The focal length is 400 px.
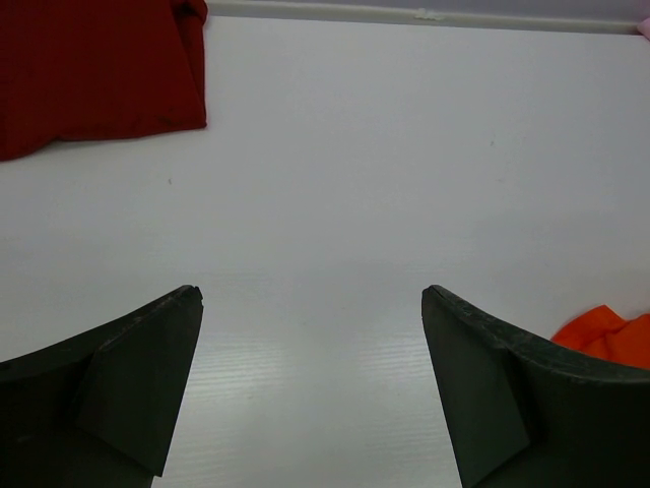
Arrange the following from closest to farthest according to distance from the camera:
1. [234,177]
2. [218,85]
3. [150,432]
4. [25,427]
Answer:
[25,427]
[150,432]
[234,177]
[218,85]

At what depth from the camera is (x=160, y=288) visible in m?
0.362

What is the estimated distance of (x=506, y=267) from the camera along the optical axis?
1.332ft

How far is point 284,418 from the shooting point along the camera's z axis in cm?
33.2

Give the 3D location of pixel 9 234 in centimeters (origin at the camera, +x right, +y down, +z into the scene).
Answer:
(-29.6, -1.4, 36.6)

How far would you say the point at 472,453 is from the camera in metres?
0.102

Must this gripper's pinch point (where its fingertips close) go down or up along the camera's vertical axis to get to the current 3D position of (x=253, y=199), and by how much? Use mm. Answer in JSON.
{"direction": "up", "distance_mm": 67}

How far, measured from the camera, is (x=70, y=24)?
1.367 feet

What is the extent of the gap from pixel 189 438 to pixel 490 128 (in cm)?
45.4

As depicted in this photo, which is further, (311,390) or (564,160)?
(564,160)

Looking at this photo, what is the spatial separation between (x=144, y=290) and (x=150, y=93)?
0.676ft

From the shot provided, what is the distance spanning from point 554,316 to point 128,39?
0.525 metres

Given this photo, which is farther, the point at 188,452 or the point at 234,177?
the point at 234,177

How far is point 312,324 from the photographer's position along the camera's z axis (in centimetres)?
36.4

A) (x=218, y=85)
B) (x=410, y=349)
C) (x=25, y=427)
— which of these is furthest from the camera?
(x=218, y=85)

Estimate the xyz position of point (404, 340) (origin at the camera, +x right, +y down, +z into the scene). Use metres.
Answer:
(0.071, 0.083, 0.367)

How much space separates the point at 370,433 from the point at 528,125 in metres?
0.400

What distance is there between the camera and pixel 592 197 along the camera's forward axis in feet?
1.479

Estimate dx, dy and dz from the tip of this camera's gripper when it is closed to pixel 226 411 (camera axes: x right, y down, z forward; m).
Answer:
(-0.078, 0.118, 0.180)

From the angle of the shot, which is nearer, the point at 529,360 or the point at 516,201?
the point at 529,360

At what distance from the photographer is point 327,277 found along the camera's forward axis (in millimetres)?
383

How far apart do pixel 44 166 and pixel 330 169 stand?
0.290m

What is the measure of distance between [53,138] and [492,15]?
0.574 meters

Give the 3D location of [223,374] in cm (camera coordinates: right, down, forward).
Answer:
(-8.9, 10.7, 34.0)

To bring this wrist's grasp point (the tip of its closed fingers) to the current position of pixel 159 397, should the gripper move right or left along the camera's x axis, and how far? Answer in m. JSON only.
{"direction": "left", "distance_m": 0.042}

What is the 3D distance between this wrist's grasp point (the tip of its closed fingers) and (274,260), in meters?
0.238

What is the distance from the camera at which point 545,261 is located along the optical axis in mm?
413
